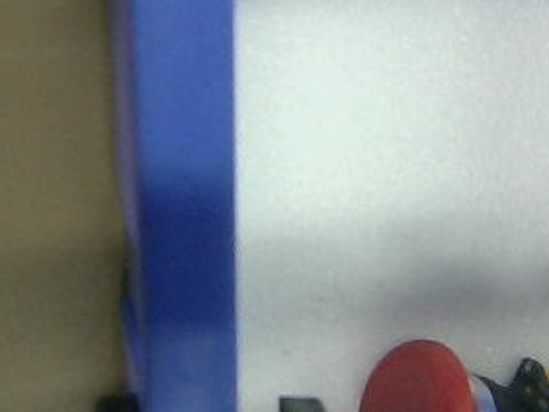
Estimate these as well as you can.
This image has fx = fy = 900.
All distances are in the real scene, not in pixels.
(1) what is distance between the point at (503, 16) and the point at (79, 221)
Solution: 134mm.
(2) How far into the scene is the point at (79, 221), counting from the camera?
Solution: 250mm.
(3) Please tell me the depth of the point at (22, 391) as seen from the camera.
Solution: 263mm.
(4) What is the distance between the point at (251, 245) and the point at (22, 391), measured point to point?
Solution: 80mm.
(5) Does the point at (411, 381) lie beyond 100mm of the camera? (yes/no)
Solution: Yes.
(6) How far away from the viewer does the point at (426, 289) sit?
Solution: 288mm.
(7) Give the depth of the point at (251, 245) relative to the camera.
Solution: 264mm.
